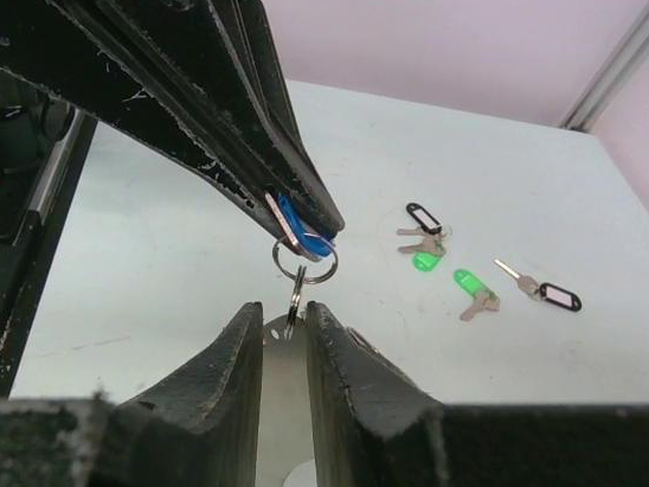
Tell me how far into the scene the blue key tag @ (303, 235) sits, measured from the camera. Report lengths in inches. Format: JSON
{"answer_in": 5.6}
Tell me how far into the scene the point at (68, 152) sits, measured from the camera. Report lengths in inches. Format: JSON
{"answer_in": 19.4}
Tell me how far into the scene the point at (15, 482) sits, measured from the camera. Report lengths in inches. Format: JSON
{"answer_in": 1.2}
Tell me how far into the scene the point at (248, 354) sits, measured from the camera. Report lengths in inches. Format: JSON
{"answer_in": 3.9}
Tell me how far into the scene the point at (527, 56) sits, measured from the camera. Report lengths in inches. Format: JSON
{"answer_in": 30.6}
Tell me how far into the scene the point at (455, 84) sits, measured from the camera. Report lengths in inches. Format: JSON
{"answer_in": 31.6}
